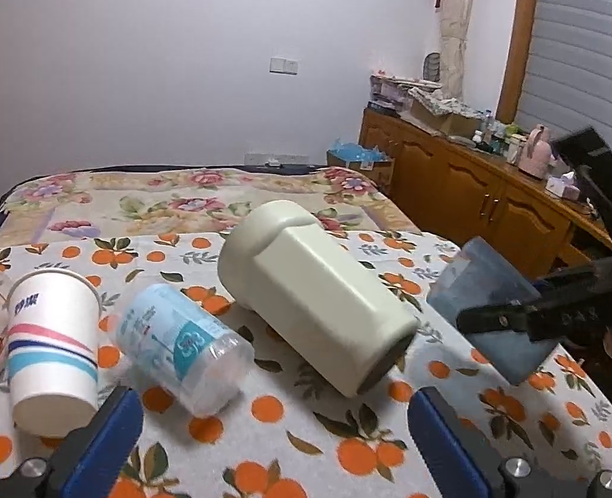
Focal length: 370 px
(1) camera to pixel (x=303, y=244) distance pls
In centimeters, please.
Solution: 24 centimeters
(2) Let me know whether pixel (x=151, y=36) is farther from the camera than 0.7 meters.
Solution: Yep
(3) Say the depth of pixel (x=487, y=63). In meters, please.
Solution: 1.78 meters
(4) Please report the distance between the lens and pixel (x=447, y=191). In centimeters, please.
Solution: 169 centimeters
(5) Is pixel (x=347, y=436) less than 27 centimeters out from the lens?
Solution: Yep
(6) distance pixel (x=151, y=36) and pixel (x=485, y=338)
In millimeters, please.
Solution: 2051 millimeters
